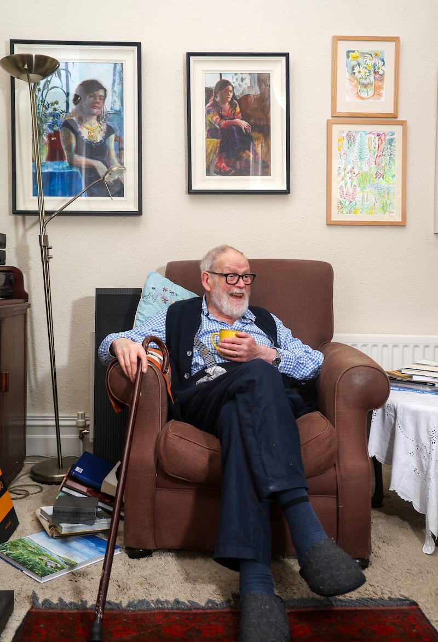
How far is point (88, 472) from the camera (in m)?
2.127
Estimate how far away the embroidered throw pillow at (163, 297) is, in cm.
231.2
